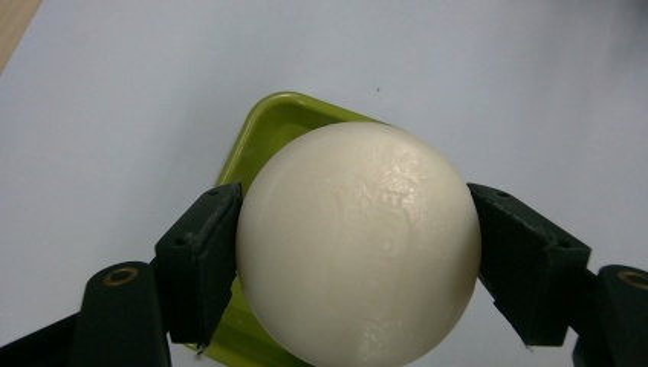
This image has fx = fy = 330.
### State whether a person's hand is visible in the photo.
No, none is visible.

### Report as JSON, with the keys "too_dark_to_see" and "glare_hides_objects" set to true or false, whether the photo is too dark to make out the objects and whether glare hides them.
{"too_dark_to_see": false, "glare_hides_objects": false}

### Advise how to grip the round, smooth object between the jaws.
Grip it evenly from both sides, gently but firmly.

### How much distance separates the camera from the spot at pixel (x=573, y=172), in inches? Leave out the unit.
7.7

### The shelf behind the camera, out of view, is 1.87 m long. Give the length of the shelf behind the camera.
1.87 m

### What is the distance between the camera and the smooth cream-white ball at (x=359, y=246), in inches? Leave out the unit.
3.0

